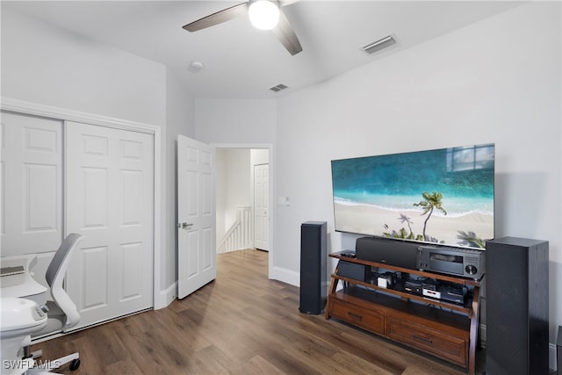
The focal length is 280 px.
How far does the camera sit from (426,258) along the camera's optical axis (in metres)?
2.25

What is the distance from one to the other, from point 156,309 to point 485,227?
3241 mm

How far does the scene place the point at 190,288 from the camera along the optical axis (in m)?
3.47

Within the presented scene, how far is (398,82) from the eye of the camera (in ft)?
9.40

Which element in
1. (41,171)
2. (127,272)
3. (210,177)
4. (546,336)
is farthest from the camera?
(210,177)

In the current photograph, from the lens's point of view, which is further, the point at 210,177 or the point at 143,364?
the point at 210,177

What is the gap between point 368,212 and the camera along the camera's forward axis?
107 inches

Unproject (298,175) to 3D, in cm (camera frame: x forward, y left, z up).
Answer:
(383, -24, 17)

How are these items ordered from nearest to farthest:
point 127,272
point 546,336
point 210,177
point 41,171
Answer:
point 546,336 < point 41,171 < point 127,272 < point 210,177

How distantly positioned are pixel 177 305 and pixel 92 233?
4.03 feet

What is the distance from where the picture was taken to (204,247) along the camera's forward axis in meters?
3.79

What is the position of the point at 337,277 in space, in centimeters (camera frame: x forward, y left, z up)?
(284, -58, -93)

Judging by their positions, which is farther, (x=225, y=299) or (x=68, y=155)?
(x=225, y=299)

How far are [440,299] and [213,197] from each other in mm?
3000

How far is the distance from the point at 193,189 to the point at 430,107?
9.28 feet

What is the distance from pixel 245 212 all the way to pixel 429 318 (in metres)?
4.56

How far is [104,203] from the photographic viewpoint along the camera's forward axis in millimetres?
2756

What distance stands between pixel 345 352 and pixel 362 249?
88 centimetres

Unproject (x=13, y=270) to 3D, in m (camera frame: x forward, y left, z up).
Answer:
(1.81, 1.75, -0.55)

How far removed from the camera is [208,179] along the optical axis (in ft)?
12.8

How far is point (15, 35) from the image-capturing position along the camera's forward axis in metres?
2.25

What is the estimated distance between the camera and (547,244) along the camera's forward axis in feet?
6.39
